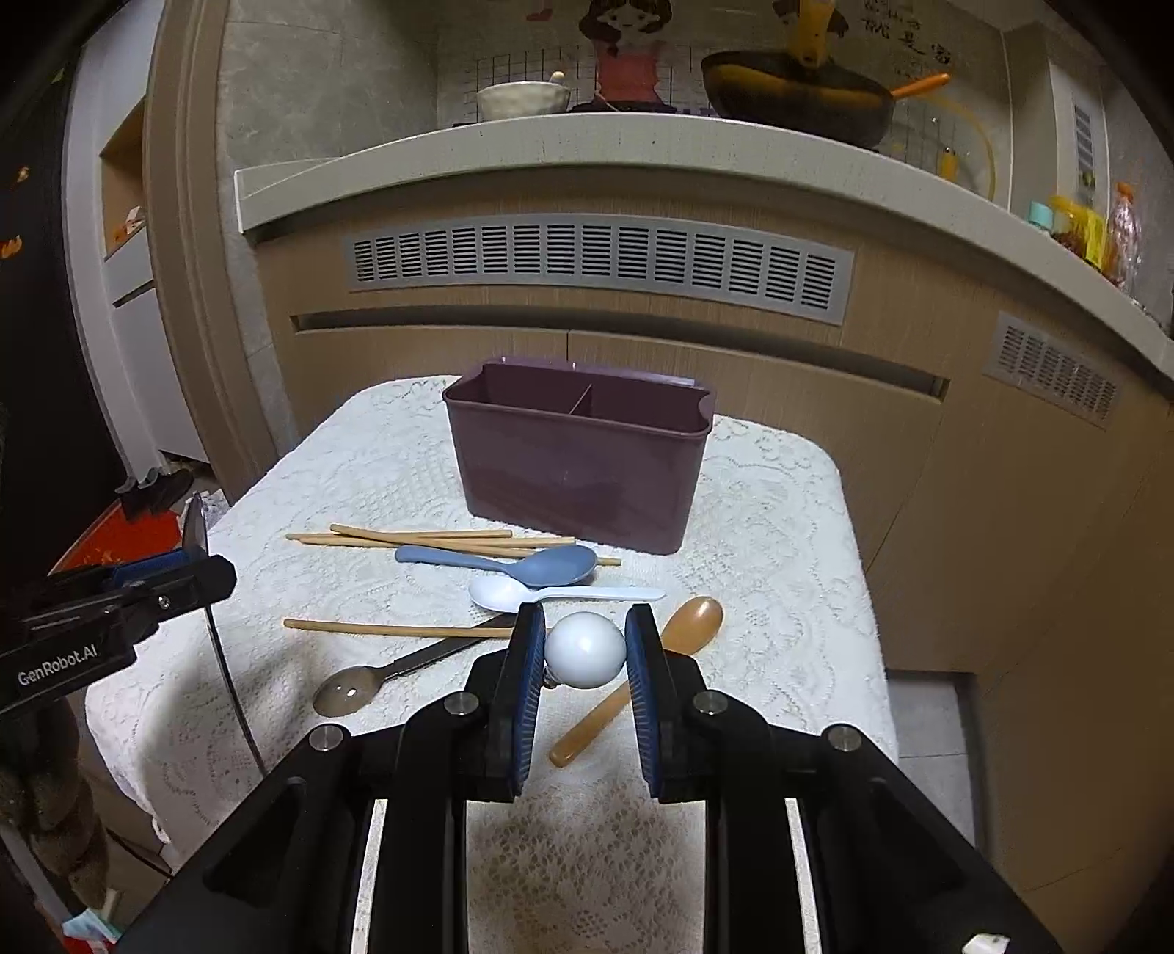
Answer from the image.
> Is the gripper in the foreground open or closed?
Partly open, with a white rounded object between its jaws.
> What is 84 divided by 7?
12
> Say the depth of the wooden spoon at 687,621. Reply in plain English.
I'd estimate 11.0 in.
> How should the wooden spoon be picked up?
Grip it by its handle.
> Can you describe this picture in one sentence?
A black gripper is over a table with a white lace cloth in a kitchen, where spoons and wooden sticks lie in front of a purple divided container.
